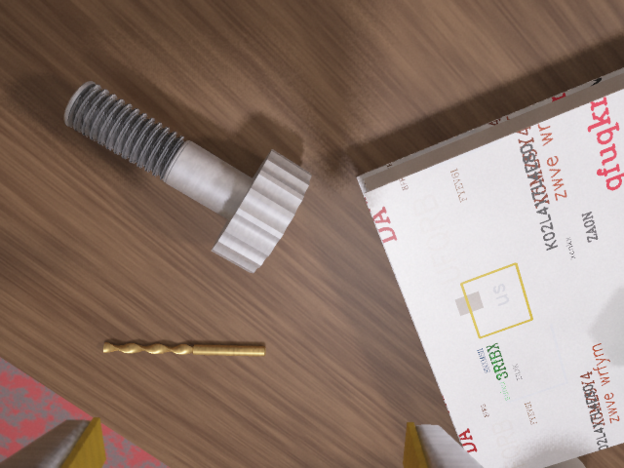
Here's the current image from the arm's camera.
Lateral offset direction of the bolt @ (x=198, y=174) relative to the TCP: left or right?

Left.

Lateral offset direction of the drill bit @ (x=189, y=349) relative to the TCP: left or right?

Left.

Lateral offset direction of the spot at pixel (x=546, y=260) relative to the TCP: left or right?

Right.

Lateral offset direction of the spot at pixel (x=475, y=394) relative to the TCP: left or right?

Right.

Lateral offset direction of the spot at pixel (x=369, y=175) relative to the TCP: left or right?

Right.

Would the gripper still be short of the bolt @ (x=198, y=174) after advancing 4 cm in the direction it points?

Yes.

